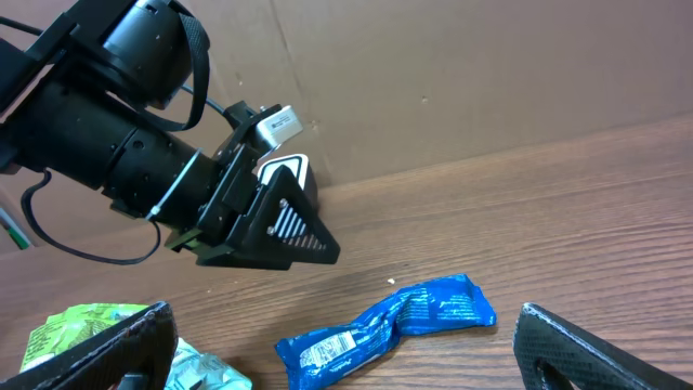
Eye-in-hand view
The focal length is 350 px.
the blue packet near (439, 304) range from camera - 0.30 metres.
EE-frame vertical error the green packet near (73, 325) - 0.22 metres down.
the green packet near (73, 325) L/R - Left.
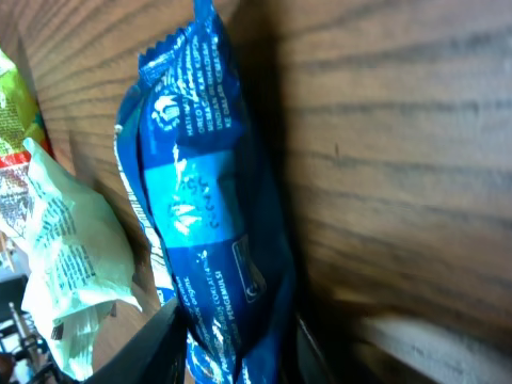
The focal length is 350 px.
the blue packet range from camera - 0.07 metres.
EE-frame vertical error the blue packet - 0.05 metres up.
